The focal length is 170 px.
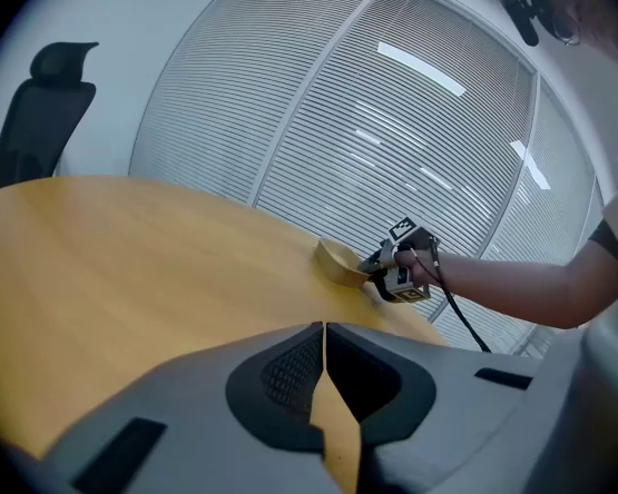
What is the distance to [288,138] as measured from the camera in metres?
0.647

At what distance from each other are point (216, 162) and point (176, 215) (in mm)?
532

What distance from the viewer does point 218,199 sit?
1.840 feet

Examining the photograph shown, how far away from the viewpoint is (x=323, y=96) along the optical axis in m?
0.573

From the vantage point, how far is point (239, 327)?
18.3 centimetres

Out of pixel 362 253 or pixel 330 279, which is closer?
pixel 330 279

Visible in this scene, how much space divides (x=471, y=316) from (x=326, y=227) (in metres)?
1.037

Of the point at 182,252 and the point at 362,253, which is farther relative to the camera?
the point at 362,253

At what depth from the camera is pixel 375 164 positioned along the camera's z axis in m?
0.620

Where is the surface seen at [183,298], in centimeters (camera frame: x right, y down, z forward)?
(-15.4, 6.2, 17.7)

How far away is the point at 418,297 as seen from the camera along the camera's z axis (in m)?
0.280

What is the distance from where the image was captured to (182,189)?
19.37 inches

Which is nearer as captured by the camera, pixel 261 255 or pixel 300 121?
pixel 261 255

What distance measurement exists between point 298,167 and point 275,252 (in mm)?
449

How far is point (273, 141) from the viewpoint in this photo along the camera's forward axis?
0.657 meters

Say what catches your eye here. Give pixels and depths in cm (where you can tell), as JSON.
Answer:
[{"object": "container", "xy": [336, 263], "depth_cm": 38.0}, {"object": "chair", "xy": [37, 106]}]

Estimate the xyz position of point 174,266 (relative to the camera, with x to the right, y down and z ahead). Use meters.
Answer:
(-0.196, 0.028, 0.212)

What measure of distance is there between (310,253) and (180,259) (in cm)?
32.2
